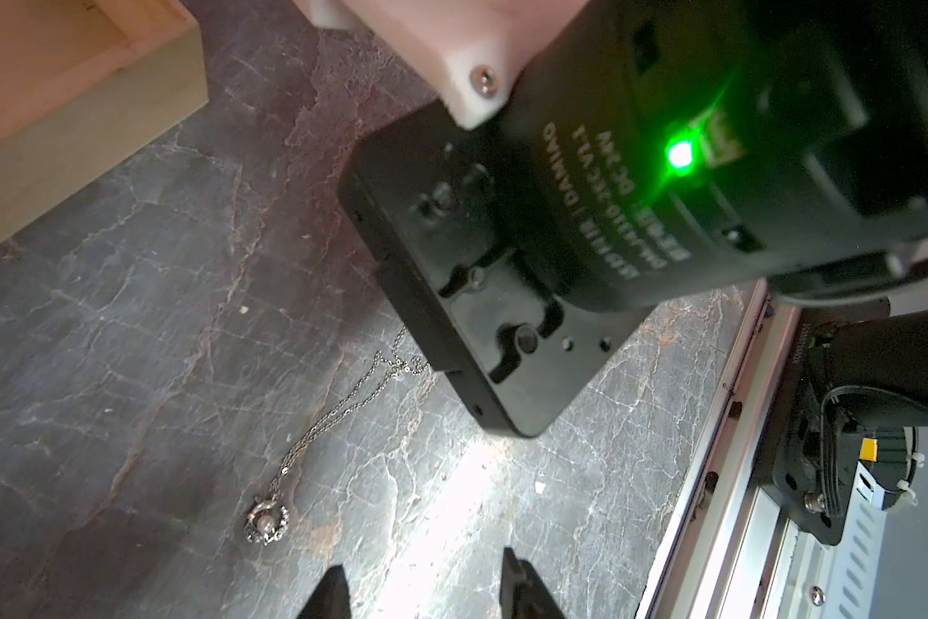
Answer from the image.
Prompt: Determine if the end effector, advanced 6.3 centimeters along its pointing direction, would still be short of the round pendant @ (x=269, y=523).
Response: No

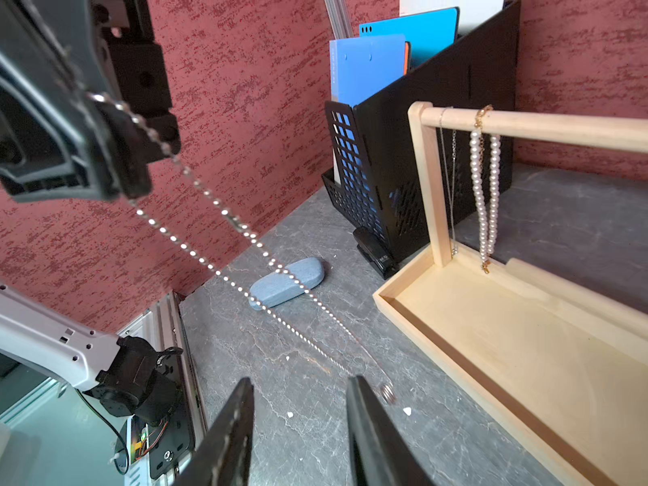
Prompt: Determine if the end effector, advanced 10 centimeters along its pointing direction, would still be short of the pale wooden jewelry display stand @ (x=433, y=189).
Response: Yes

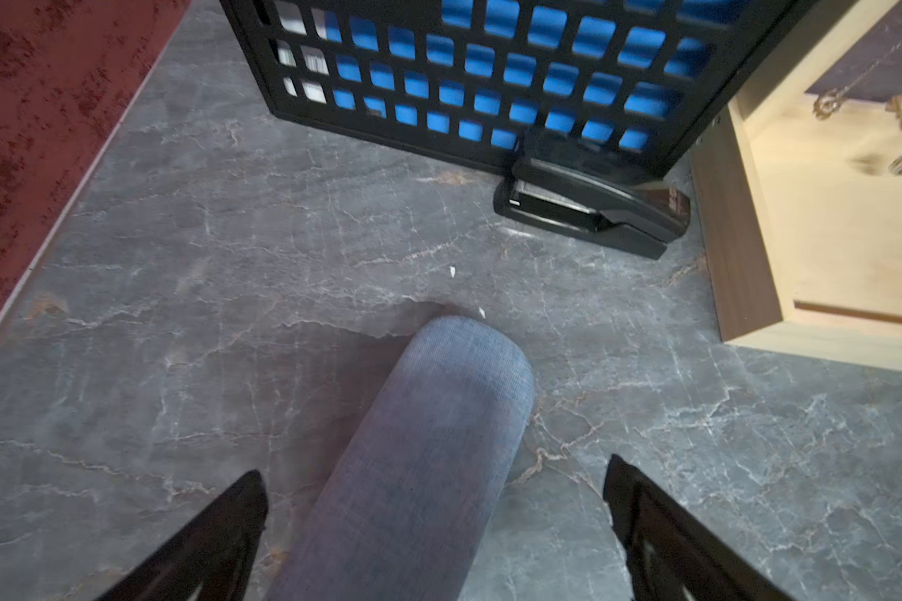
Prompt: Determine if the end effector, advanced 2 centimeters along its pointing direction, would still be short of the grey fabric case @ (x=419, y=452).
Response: Yes

